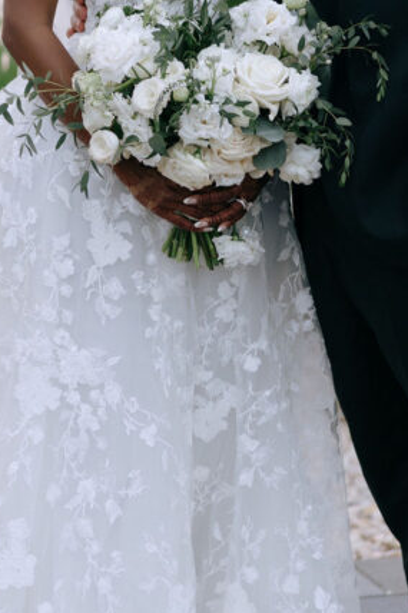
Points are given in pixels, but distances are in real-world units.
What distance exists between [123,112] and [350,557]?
3.44 ft

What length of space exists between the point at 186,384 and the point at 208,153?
51 centimetres

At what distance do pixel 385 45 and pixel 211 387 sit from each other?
736mm

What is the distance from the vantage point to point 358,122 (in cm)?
302

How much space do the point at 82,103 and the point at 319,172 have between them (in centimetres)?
43

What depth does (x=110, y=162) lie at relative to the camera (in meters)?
2.99

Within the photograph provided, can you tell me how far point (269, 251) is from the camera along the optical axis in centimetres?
327

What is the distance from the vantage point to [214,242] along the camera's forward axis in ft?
10.2

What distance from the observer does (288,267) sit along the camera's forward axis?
3285 millimetres

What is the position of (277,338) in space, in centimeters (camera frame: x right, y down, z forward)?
(14, 6, 330)

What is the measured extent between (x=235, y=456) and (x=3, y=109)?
79cm

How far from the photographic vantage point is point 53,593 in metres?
3.20

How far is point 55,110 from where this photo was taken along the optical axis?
309 cm

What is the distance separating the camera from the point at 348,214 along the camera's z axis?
3020 mm

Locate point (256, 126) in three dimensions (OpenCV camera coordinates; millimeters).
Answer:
(89, -300, 2874)

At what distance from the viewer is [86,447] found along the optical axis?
319 cm

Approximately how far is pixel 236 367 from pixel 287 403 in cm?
13

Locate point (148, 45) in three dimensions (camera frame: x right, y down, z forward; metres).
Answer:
(-0.09, -0.44, 2.89)
